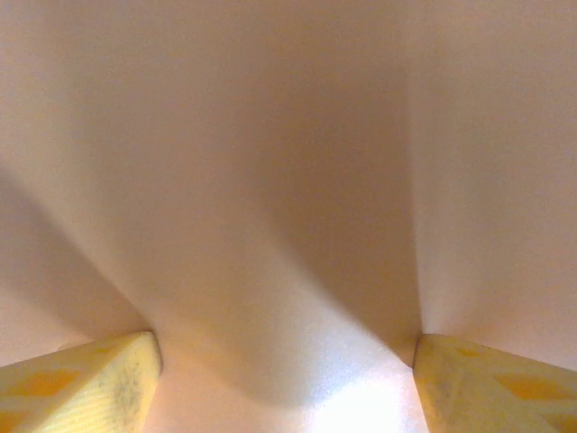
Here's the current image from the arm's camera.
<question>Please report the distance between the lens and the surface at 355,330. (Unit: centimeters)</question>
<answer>It's roughly 8.8 cm from the lens.</answer>
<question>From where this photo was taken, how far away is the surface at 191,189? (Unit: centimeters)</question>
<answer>Estimated at 7.6 cm.</answer>
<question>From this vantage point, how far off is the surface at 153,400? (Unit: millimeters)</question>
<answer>I'd estimate 96 mm.</answer>
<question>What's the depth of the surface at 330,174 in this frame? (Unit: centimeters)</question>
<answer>Somewhere near 7.5 cm.</answer>
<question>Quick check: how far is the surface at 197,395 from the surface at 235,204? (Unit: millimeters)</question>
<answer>roughly 55 mm</answer>
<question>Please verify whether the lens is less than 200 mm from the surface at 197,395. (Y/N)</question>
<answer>Y</answer>
